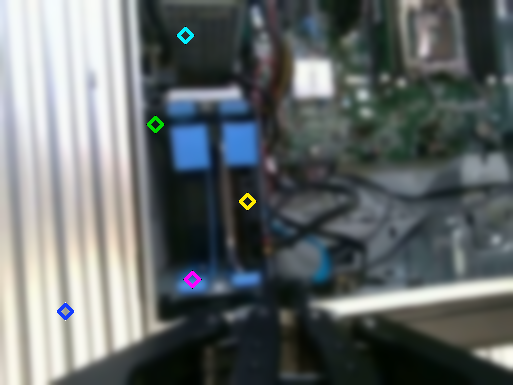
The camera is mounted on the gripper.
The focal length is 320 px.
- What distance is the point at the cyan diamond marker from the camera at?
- 224 mm
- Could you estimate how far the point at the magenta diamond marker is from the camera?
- 187 mm
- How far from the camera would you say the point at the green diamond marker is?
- 202 mm
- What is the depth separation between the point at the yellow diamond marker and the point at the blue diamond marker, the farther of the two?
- 114 mm
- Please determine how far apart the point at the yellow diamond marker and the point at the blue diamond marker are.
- 243 mm
